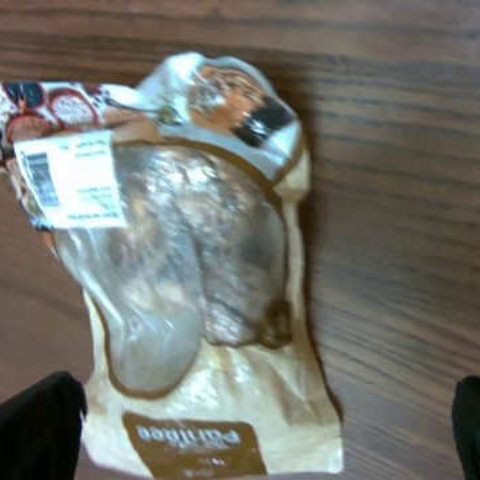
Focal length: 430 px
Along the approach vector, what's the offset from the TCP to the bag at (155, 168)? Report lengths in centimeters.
9.4 centimeters
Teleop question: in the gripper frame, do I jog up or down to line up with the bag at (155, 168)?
up
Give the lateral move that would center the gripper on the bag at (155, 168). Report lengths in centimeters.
left: 4.9 centimeters
